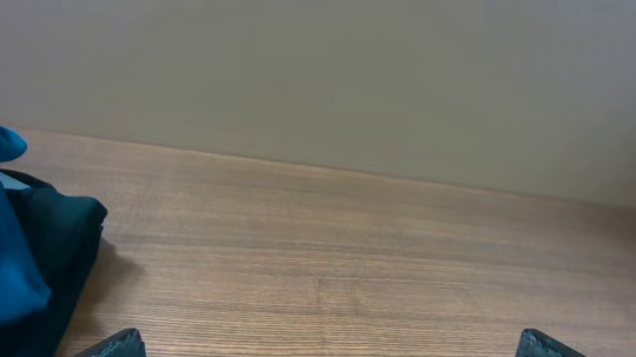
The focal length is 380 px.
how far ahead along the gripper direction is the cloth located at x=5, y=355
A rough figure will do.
9cm.
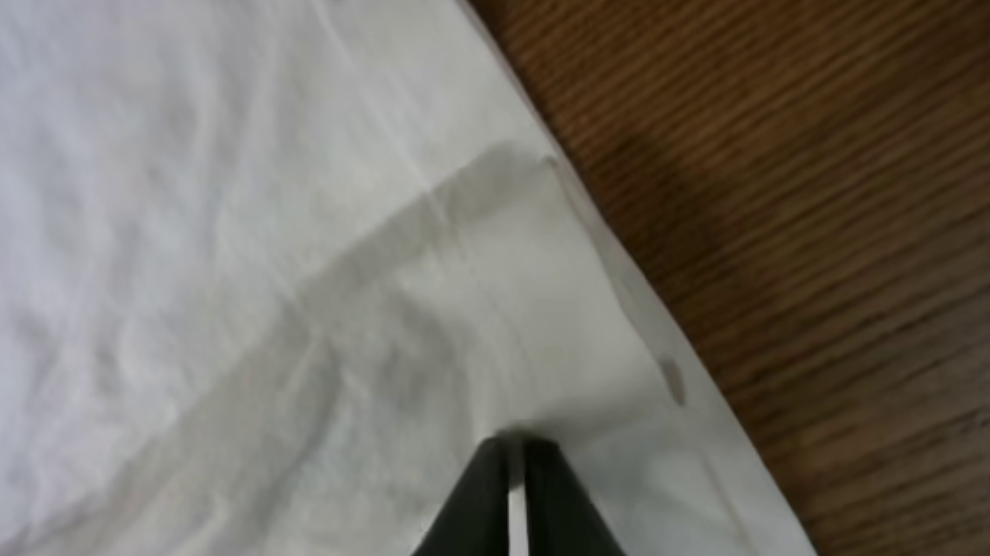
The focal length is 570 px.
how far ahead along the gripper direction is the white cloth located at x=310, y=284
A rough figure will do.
3cm.
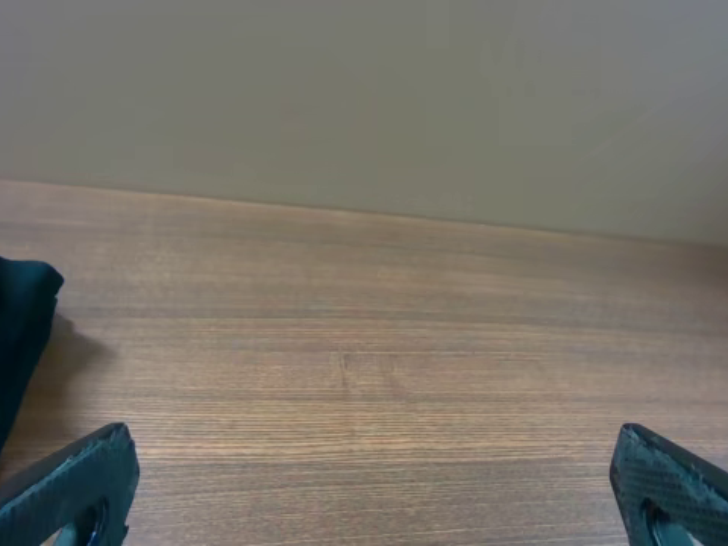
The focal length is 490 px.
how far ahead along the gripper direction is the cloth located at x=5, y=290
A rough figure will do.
18cm.
